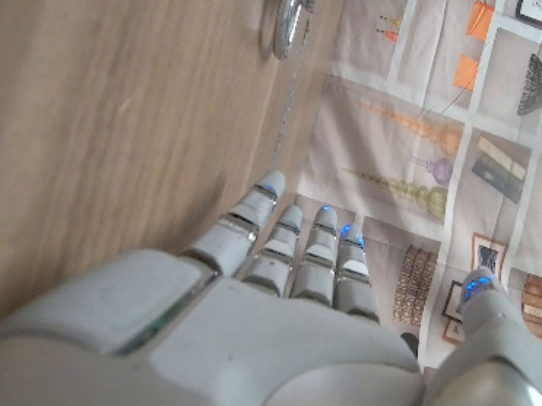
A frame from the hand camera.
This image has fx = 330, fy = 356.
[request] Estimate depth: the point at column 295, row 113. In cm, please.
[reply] The depth is 39.0 cm.
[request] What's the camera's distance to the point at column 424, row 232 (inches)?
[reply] I'd say 21.4 in.
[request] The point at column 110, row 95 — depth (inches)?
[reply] It's roughly 4.1 in from the lens.
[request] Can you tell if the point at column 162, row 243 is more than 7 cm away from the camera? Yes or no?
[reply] Yes
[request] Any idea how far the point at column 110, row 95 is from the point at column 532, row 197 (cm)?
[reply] The distance is about 66.9 cm.
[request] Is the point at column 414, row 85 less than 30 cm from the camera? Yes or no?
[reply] No
